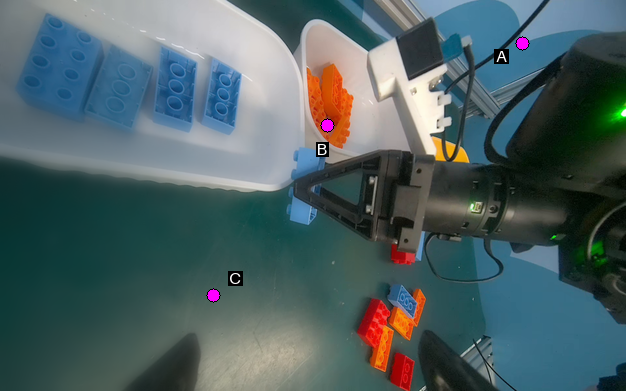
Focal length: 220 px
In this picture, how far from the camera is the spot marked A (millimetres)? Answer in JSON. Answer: {"answer_mm": 560}
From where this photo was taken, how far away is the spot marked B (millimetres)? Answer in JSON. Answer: {"answer_mm": 320}
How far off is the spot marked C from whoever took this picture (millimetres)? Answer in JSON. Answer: {"answer_mm": 229}
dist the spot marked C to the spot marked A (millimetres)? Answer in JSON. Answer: {"answer_mm": 872}
